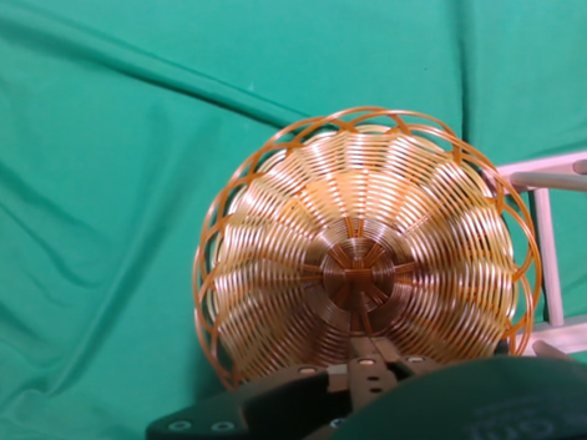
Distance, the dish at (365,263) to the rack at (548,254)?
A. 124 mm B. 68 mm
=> A
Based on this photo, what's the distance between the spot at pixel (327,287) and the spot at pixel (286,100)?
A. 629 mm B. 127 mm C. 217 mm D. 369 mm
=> B
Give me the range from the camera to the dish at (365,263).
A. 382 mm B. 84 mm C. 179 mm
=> A
